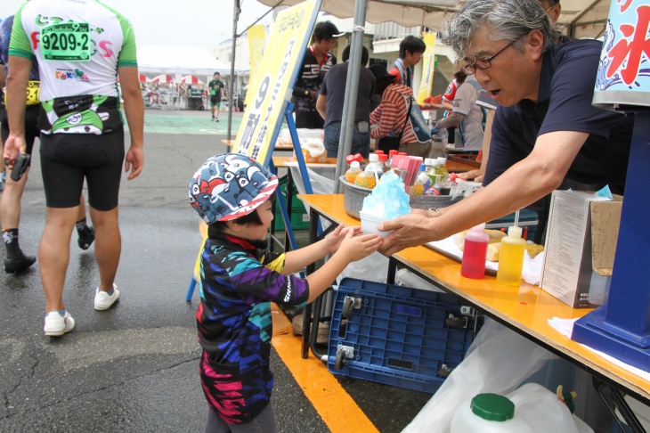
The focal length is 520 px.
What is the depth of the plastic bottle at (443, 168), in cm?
278.7
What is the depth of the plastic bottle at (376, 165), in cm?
253.0
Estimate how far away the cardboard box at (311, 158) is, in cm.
473.4
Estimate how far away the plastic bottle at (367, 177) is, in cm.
241.8
